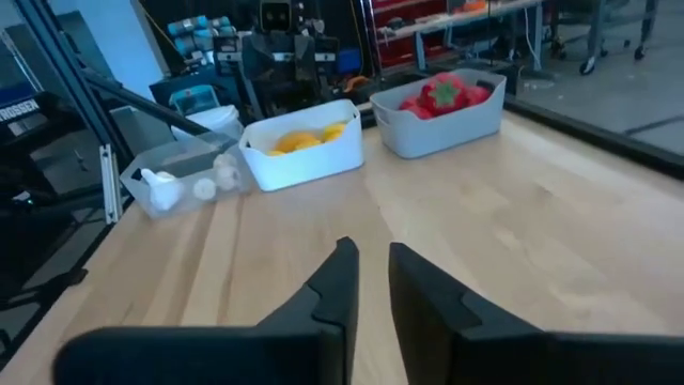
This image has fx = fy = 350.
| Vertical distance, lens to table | 9 in. |
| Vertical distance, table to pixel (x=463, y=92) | 3 in. |
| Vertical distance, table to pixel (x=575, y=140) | 0 in. |
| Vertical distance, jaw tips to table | 7 in. |
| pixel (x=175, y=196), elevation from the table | 1 in. |
